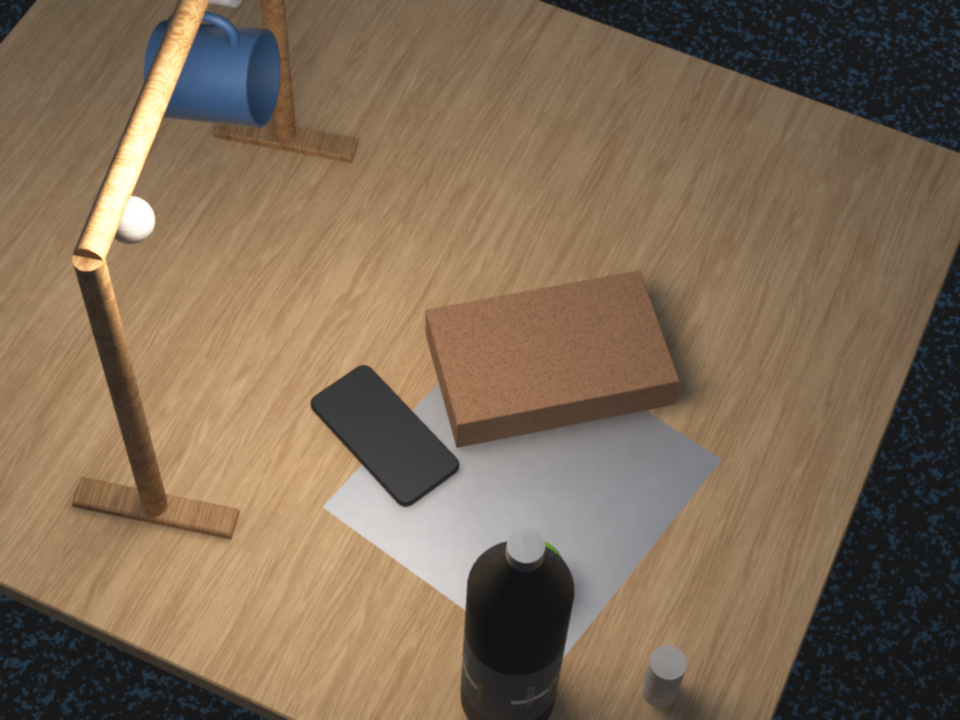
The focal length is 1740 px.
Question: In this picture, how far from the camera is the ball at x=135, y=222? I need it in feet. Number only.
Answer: 4.6

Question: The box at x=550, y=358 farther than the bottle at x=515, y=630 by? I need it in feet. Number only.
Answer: 1.2

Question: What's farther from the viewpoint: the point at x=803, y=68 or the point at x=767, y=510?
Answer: point at x=803, y=68

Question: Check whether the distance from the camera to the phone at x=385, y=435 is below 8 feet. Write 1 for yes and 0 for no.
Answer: 1

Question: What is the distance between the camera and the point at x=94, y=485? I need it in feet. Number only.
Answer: 5.6

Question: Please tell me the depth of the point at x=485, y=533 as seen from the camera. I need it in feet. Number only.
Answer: 5.6

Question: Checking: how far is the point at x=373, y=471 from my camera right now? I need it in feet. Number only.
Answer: 5.6

